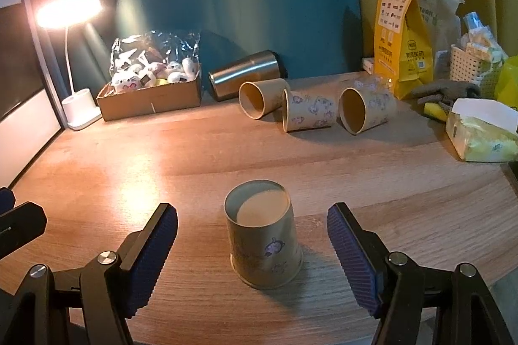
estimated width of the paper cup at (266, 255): 54 mm
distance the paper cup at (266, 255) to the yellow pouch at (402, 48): 460 mm
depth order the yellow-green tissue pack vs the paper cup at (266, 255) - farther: the yellow-green tissue pack
